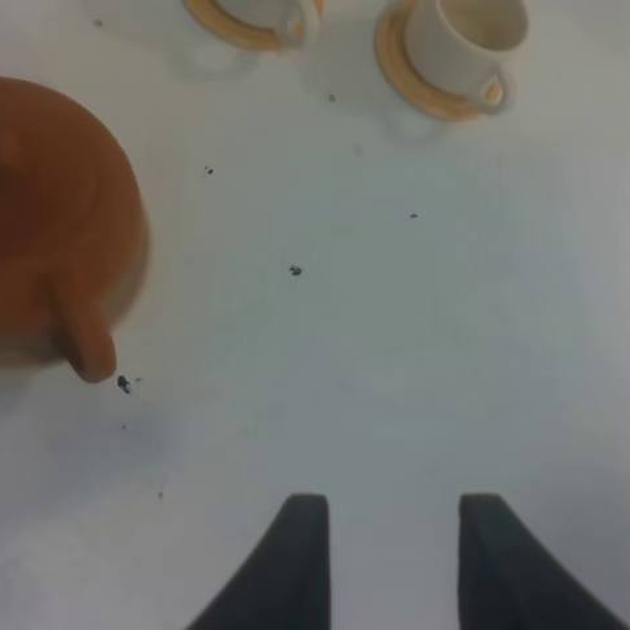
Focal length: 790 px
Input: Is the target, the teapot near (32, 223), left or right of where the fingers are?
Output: Left.
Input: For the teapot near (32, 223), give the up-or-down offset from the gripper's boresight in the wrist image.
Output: Up: 7 millimetres.
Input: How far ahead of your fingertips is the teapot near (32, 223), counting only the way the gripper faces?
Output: 137 millimetres.
